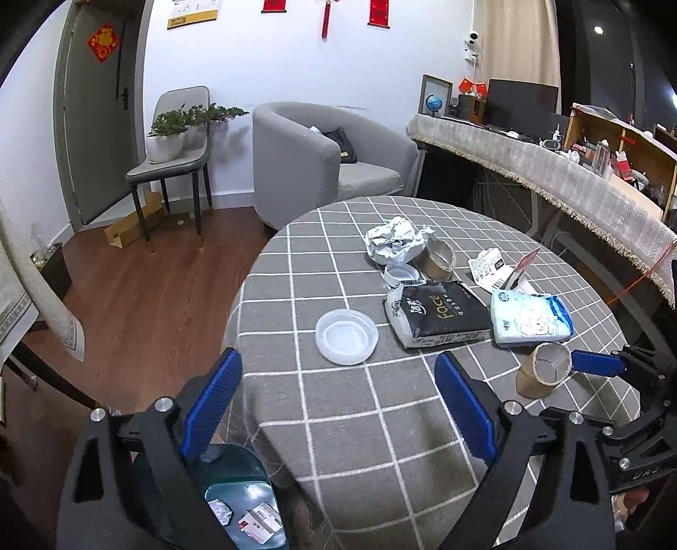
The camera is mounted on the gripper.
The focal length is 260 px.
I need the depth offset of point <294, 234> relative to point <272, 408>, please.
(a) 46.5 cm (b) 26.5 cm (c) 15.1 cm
(c)

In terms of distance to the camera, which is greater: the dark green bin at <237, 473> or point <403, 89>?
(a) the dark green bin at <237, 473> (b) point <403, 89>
(b)

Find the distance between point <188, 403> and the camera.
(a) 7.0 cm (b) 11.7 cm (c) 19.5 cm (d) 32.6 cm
(a)

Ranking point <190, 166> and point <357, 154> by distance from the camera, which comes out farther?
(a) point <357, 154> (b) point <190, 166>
(a)

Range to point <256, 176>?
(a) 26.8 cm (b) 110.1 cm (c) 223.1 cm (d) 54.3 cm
(b)

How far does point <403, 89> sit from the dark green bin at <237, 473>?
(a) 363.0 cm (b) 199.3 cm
(b)

